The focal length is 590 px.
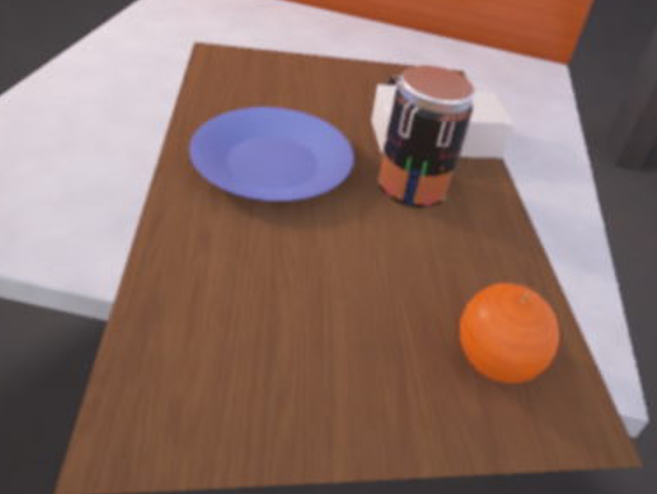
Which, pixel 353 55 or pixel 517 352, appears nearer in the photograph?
pixel 517 352

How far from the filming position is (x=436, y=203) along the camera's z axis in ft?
2.11

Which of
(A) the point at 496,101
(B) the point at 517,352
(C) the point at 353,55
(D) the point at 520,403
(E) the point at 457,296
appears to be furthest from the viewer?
(C) the point at 353,55

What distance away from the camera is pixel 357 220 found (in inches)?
24.54

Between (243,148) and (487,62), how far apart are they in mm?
488

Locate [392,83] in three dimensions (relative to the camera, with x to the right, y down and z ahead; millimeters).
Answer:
(88, -227, 806)

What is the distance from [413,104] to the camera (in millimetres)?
568

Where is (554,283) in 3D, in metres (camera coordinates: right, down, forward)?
(0.228, 0.038, 0.584)

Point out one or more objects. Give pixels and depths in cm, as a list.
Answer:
- plate (271, 153): 68.6 cm
- jar (425, 136): 57.7 cm

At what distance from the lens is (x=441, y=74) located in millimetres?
593

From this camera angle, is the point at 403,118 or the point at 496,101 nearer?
the point at 403,118

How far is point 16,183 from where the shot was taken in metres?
0.61

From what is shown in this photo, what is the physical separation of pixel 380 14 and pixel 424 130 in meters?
0.56

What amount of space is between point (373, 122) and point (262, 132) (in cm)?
14.7

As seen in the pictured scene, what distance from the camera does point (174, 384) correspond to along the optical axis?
0.47 m

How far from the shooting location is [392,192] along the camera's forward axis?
641mm

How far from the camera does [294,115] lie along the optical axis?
0.72m

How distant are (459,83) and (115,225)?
14.22 inches
